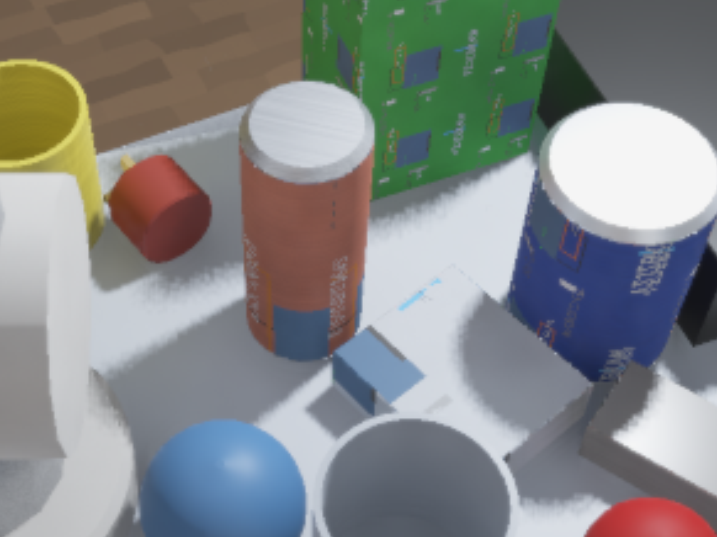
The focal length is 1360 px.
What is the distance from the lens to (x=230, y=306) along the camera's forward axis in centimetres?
63.8

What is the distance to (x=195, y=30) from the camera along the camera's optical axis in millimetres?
1655

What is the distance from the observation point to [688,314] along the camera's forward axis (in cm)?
62.9

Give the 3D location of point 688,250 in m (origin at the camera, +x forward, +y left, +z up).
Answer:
(0.549, -0.129, 0.007)

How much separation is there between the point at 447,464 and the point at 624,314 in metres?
0.10

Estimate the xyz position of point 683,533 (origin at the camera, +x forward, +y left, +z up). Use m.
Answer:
(0.518, -0.120, -0.098)

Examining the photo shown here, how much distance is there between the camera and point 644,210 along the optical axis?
54.0 centimetres

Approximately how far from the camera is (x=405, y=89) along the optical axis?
622mm

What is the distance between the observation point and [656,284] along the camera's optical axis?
560 mm

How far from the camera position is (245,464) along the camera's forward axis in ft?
1.69

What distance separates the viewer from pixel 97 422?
0.56 metres

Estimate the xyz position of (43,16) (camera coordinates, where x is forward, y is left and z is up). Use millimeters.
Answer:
(1662, 391, 313)

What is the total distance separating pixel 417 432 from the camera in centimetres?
51.8
